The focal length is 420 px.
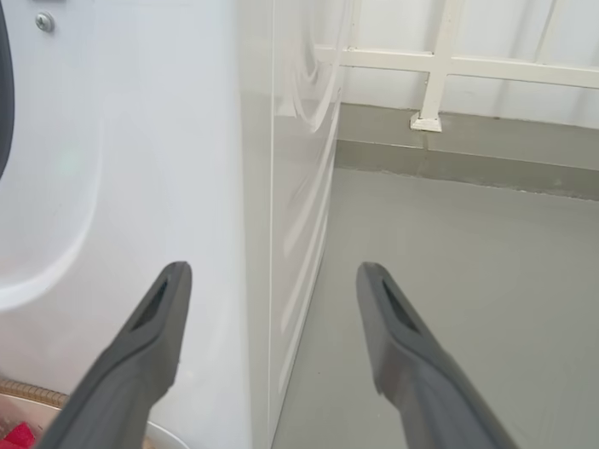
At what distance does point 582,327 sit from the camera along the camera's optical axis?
663 mm

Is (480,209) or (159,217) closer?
(159,217)

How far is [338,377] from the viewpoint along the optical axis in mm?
557

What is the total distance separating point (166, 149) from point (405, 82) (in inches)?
40.28

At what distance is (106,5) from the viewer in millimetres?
162

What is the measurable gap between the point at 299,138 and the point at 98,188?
6.10 inches

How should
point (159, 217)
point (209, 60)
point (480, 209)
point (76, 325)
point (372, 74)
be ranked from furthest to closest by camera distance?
point (372, 74) → point (480, 209) → point (76, 325) → point (159, 217) → point (209, 60)

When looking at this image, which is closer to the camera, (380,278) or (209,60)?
(380,278)

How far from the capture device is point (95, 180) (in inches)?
8.73

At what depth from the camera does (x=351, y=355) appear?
0.588 metres

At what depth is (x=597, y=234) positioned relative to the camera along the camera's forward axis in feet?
2.877

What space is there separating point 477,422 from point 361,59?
108.0cm

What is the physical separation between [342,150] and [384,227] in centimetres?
26.6

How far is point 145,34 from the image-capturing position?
0.545ft

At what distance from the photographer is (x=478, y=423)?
0.221ft

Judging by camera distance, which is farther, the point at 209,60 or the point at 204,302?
the point at 204,302

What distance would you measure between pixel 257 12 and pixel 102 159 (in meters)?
0.105

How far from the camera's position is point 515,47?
1082mm

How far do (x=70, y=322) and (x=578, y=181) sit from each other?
41.06 inches

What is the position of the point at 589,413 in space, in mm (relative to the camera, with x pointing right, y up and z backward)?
(361, -237, -540)

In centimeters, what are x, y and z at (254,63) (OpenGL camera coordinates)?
(-2.1, 7.1, -18.6)

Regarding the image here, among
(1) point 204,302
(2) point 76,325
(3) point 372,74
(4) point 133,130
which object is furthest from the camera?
(3) point 372,74

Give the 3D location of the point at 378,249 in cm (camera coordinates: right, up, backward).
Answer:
(14.3, -4.6, -79.5)
